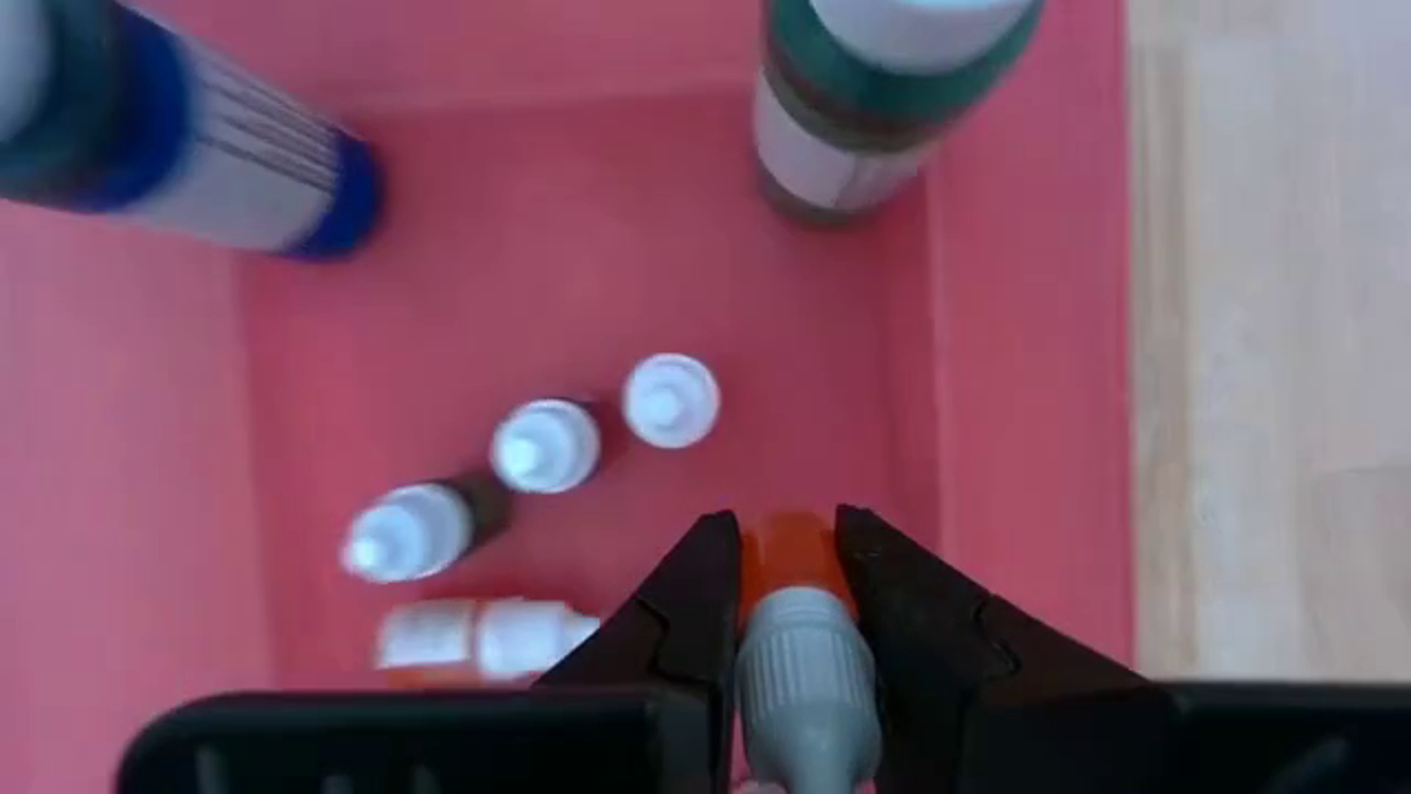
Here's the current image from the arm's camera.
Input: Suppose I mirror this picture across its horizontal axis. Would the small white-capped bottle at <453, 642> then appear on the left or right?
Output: Left.
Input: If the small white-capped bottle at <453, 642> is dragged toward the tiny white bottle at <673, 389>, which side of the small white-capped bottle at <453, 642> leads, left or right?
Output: Right.
